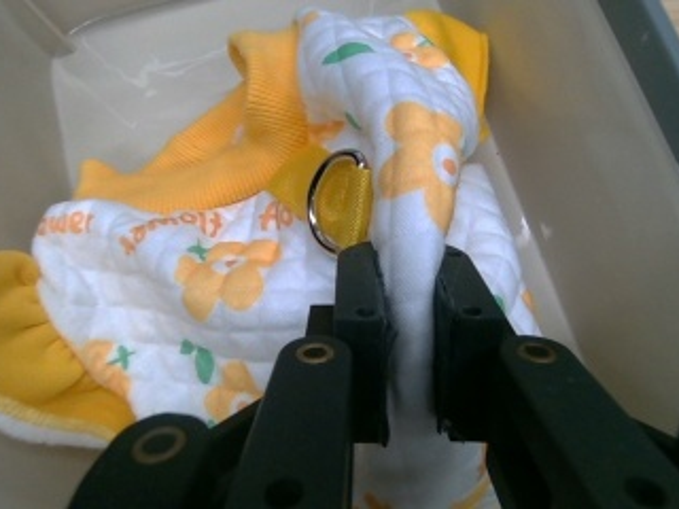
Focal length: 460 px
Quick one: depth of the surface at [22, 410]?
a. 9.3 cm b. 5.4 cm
a
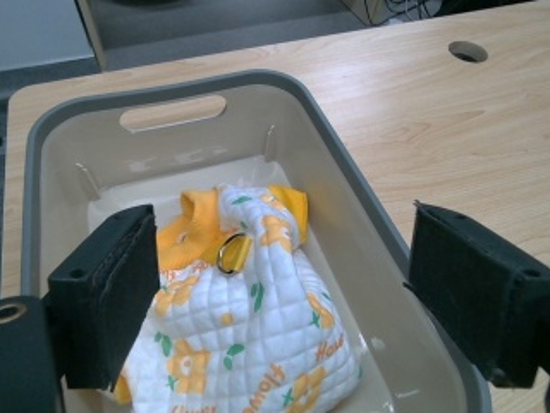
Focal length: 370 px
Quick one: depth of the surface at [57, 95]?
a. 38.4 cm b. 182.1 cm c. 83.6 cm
a
